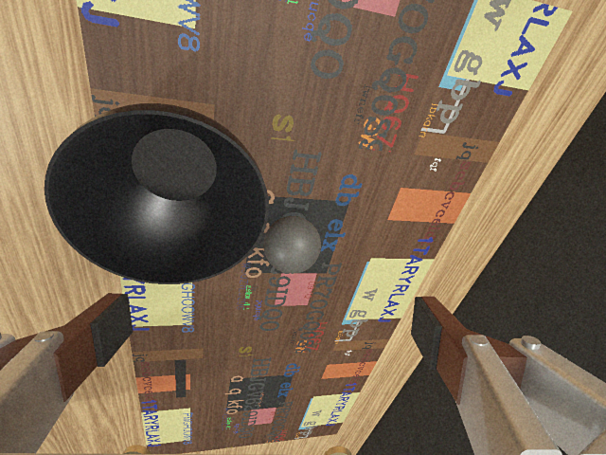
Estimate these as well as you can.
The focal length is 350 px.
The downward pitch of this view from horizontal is 50 degrees.
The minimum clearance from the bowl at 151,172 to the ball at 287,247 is 1.0 inches.
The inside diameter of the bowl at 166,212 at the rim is 3.9 inches.
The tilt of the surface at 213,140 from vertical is 44 degrees.
